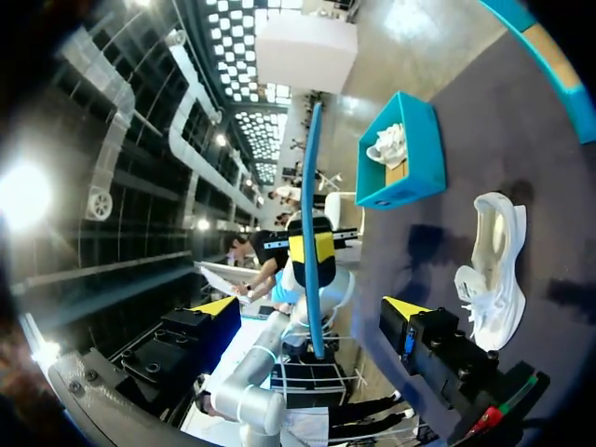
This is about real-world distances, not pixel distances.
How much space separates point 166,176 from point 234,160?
341.5 centimetres

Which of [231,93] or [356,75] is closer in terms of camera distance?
[356,75]

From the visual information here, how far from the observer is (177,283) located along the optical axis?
5.213 metres

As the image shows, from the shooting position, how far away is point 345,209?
3031mm

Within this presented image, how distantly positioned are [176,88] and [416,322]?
20.793 feet

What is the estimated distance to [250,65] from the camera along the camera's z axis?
4.429 meters

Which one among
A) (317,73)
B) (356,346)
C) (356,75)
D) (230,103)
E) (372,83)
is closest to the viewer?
(356,346)

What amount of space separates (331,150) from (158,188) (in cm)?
532.9

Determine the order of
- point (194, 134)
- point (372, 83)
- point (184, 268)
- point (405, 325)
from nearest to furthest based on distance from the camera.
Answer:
point (405, 325) → point (372, 83) → point (194, 134) → point (184, 268)

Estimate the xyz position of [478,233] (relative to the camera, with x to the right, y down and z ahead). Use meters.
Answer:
(0.293, 0.008, 0.252)

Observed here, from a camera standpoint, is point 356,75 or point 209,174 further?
point 209,174

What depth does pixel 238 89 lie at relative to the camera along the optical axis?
558.8cm

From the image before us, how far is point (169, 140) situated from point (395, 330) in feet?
20.215

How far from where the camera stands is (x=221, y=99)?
19.107 feet

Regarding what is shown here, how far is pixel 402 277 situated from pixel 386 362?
33.4 cm

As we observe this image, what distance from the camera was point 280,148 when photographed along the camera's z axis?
721.3 cm

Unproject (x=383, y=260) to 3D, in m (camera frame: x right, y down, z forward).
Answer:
(0.296, 0.129, 0.761)

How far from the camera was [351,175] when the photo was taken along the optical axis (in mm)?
3833

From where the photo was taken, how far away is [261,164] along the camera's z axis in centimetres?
762.7

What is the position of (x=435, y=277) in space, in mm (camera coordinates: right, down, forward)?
(337, 131, 445)

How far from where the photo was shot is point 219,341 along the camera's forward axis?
8.1 centimetres

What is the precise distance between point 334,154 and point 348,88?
2036 millimetres

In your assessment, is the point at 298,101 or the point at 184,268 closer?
the point at 184,268
